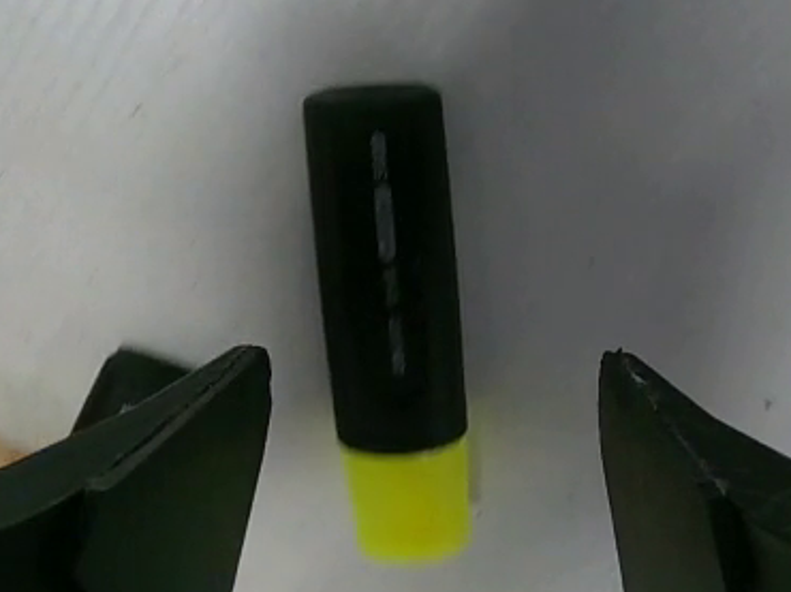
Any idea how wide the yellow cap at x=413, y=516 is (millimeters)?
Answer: ~24 mm
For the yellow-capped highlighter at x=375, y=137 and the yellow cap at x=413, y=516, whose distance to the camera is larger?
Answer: The yellow cap
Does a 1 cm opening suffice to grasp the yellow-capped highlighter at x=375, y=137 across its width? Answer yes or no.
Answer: No
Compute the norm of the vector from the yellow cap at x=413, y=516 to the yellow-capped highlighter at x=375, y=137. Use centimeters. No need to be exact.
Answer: ~8 cm
